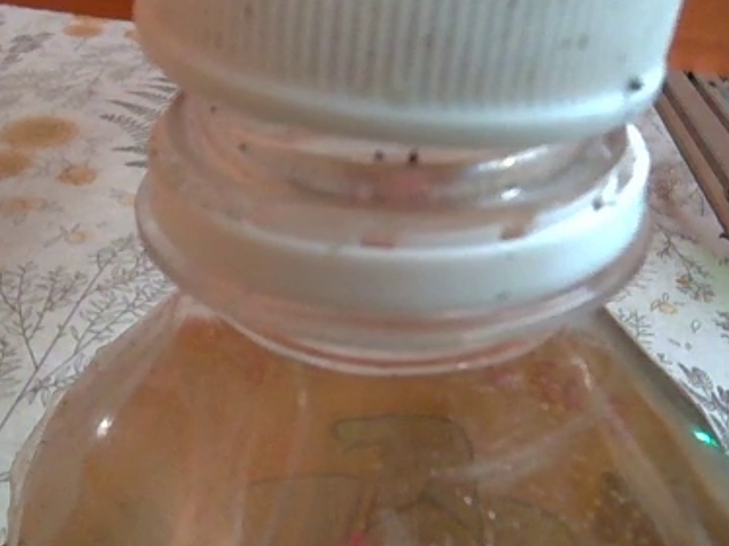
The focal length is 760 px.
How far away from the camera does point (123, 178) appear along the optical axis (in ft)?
1.254

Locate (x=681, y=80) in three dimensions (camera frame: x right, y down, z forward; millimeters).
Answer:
(253, -153, 597)

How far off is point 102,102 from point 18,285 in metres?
0.188

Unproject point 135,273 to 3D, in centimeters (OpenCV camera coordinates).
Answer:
(-9.5, 0.0, 31.8)

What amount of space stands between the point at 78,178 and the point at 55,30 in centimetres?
23.2

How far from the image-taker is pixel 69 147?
0.404 metres

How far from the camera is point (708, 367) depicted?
1.005 feet

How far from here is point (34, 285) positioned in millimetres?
304

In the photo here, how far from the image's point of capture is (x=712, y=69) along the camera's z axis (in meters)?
0.616

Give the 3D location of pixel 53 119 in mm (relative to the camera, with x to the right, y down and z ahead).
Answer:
(-177, -87, 429)

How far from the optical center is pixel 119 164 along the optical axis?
39.4 centimetres

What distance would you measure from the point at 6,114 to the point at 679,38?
19.75 inches

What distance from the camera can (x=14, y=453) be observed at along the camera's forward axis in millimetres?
236

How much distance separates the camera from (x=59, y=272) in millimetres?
313

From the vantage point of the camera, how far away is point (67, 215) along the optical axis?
1.147 feet
